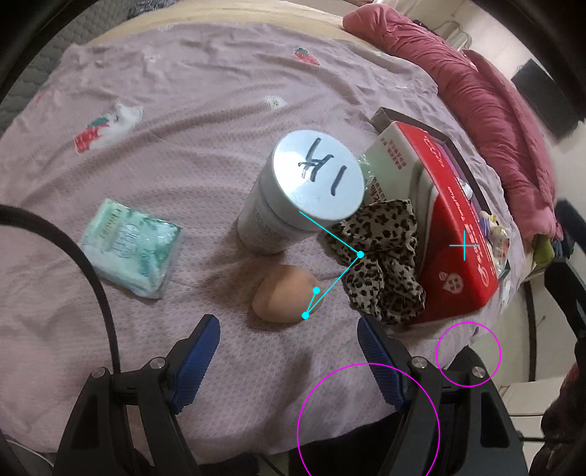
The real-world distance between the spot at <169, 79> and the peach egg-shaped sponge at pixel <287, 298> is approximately 34.2 centimetres.
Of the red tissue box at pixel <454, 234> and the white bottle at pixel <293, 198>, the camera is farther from the red tissue box.
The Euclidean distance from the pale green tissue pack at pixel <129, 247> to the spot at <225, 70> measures 30.9 centimetres.
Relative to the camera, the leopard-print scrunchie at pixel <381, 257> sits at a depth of 17.7 centimetres.
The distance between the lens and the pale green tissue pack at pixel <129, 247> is 12.1 centimetres.
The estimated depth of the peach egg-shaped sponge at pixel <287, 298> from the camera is 13.6 centimetres.
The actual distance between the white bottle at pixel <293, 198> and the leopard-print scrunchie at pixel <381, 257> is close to 11.7 centimetres.
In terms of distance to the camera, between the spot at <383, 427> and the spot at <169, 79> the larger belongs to the spot at <169, 79>.
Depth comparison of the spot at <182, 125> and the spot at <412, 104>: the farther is the spot at <412, 104>.
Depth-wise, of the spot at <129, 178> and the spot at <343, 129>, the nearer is the spot at <129, 178>.
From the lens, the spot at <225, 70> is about 24.8 centimetres away.
